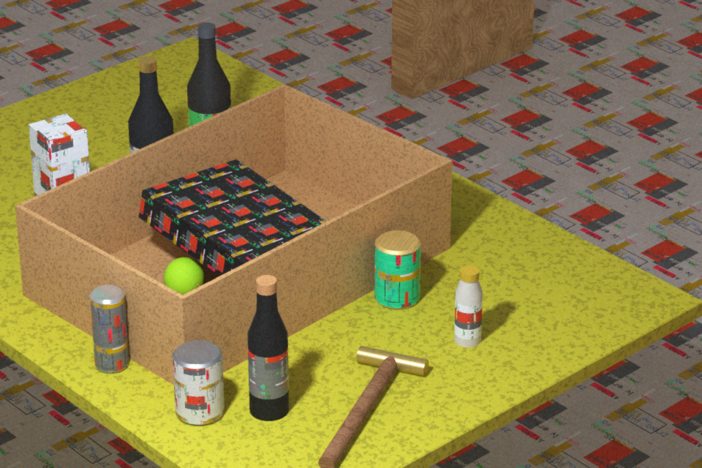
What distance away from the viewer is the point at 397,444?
336.3 centimetres

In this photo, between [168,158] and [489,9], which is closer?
[168,158]

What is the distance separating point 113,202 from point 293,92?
1.326 feet

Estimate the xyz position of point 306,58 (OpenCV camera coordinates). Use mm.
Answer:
(-117, -466, 6007)

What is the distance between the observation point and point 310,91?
5839mm

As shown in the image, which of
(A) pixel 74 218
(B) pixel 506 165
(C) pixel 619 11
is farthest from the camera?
(C) pixel 619 11

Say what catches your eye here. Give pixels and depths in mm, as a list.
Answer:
- box [225, 215]: 3684 mm

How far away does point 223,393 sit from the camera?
11.183ft

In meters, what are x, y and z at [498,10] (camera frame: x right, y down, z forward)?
(0.383, -0.581, 5.896)

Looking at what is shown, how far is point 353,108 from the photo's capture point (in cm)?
575.9

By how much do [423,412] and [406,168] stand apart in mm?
554

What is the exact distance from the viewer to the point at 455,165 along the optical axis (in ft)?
18.050

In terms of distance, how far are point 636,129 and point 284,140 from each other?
1822 mm

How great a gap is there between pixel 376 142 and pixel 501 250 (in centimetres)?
28.2

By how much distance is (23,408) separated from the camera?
4.624 meters

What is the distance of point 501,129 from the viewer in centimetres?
566.0

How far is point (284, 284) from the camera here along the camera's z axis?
3.556 metres

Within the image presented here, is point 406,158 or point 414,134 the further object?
point 414,134
